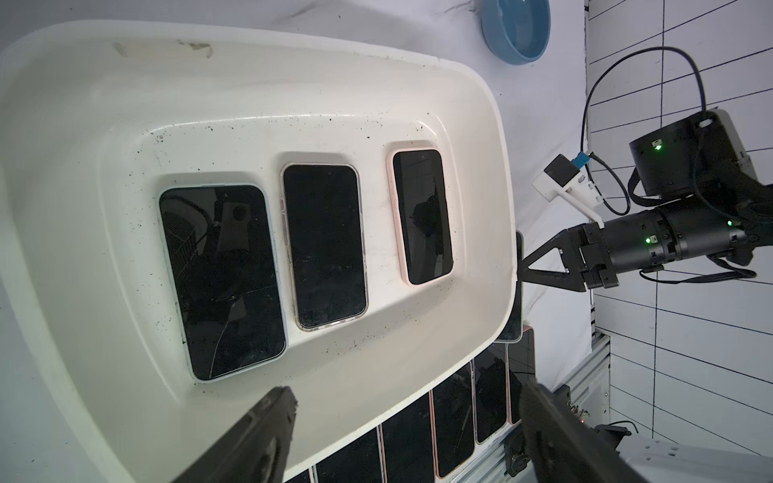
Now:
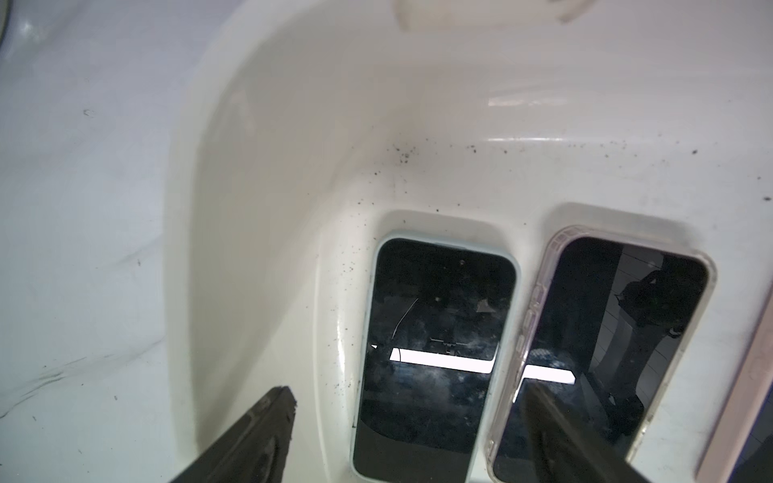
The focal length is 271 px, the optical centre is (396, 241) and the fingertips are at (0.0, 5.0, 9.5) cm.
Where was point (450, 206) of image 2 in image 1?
[208, 165]
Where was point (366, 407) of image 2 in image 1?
[189, 318]
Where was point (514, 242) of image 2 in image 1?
[258, 179]
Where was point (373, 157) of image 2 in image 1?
[132, 140]
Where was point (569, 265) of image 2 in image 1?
[290, 183]
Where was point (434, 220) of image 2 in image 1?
[198, 176]
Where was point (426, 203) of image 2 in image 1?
[188, 166]
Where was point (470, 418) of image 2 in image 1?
[271, 294]
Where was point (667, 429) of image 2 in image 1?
[381, 259]
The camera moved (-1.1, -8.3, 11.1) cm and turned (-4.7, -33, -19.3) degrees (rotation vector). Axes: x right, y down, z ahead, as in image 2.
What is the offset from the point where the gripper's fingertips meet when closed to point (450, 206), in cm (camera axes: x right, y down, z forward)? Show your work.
Same point in image 1: (208, 165)
Lens distortion: small, but non-square pixels can throw off triangulation
Estimated depth ≈ 13.5 cm
Right of the camera = (x - centre x) × depth / focal length = (450 - 396) × 13.5 / 271 = 2.7 cm
Down from the camera = (y - centre y) × depth / focal length = (206 - 241) × 13.5 / 271 = -1.7 cm
From the fingertips = (right, down, depth) - fingertips = (2.7, -1.7, 13.5) - (0.0, 5.0, 9.5) = (2.7, -6.7, 4.0) cm
Between the fingers? no
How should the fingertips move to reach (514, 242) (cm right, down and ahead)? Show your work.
Same point in image 1: (258, 179)
Lens distortion: small
With the camera's turn undone = (258, 179) rotated by (4.7, 33, 19.3) degrees = (450, 147)
Parallax in y = 147 - 242 = -95 px
Pixels from centre = 147 - 241 = -94 px
Depth = (focal length × move down - pixels from centre × move ahead) / parallax = (271 × (-8.3) - (-94) × 11.1) / (-95) = (-2249.3 - (-1043.4)) / (-95) = -1205.9 / (-95) = 12.7 cm
Right of the camera = (x - centre x) × depth / focal length = (514 - 396) × 12.7 / 271 = 5.5 cm
Down from the camera = (y - centre y) × depth / focal length = (242 - 241) × 12.7 / 271 = 0.0 cm
From the fingertips = (right, down, depth) - fingertips = (5.5, 0.0, 12.7) - (0.0, 5.0, 9.5) = (5.5, -5.0, 3.2) cm
Between the fingers? no
